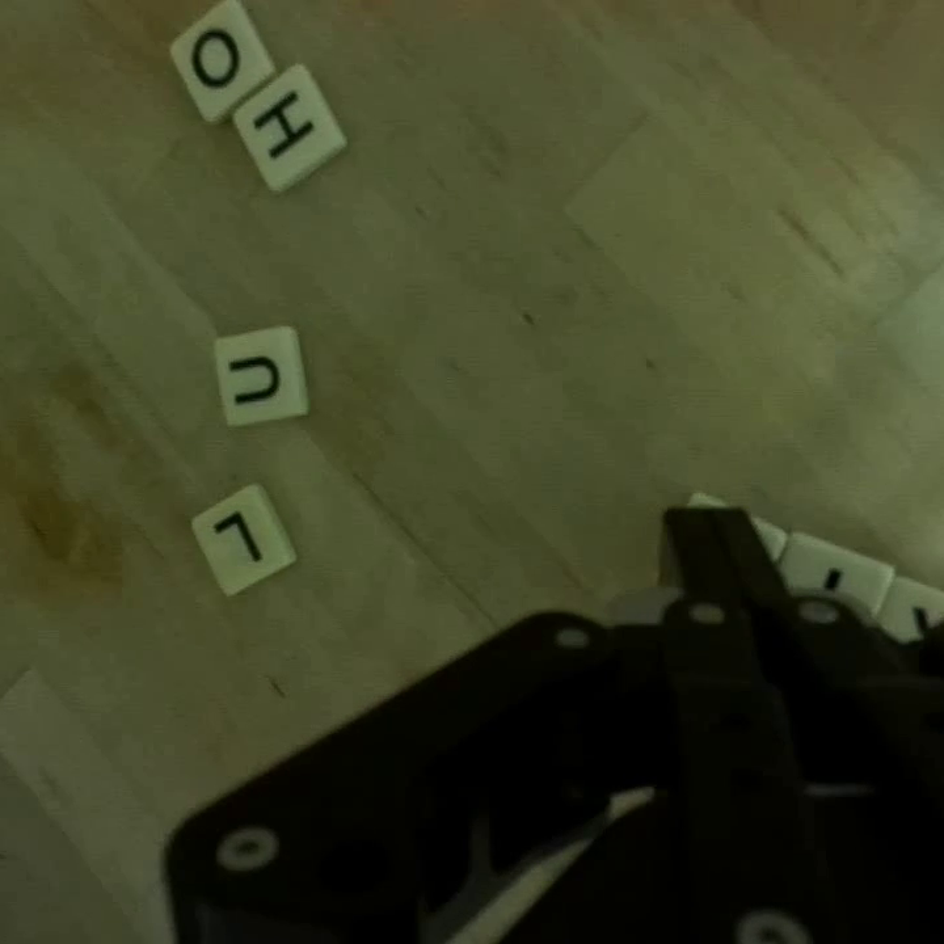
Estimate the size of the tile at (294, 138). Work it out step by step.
Physical span ≈ 2.0 cm
Opposite edges: (266, 87), (312, 171)
Span in pixels = √((312 − 266)² + (171 − 87)²) = 96 px
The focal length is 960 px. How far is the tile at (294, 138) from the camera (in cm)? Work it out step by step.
Depth = focal length × physical span ÷ span in pixels = 960 × 2.0 ÷ 96 = 20.0 cm
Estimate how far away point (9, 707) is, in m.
0.235
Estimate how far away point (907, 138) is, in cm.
16.4
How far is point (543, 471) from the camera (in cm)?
18.9
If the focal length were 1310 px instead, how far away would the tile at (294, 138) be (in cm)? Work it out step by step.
Depth = focal length × physical span ÷ span in pixels = 1310 × 2.0 ÷ 96 = 27.3 cm
